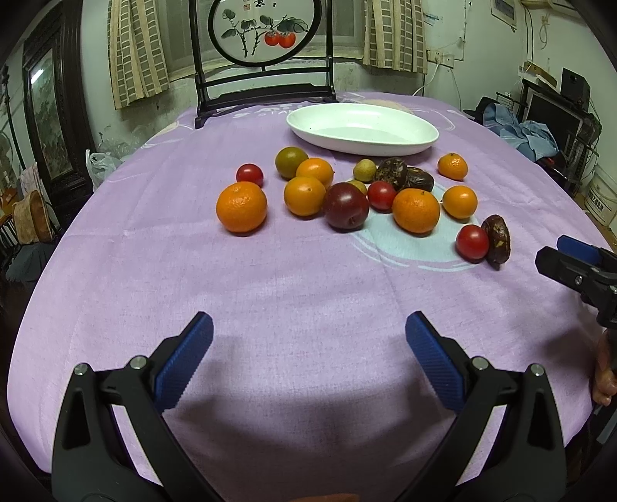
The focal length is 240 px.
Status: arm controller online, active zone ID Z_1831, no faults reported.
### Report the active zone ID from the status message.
Z_1831

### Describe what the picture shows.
A robot gripper faces a table covered with a light purple cloth, with assorted round fruits, a few dark wrinkled items, an empty white dish and a dark framed stand on it, in a cluttered room.

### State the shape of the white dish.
Oval, with a shallow rim

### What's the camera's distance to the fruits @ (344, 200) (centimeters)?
That's 18.0 centimeters.

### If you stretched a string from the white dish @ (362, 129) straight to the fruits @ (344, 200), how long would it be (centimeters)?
Best guess: 27.5 centimeters.

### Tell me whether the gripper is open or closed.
The gripper is open.

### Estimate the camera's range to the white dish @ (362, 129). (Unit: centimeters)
That's 38.3 centimeters.

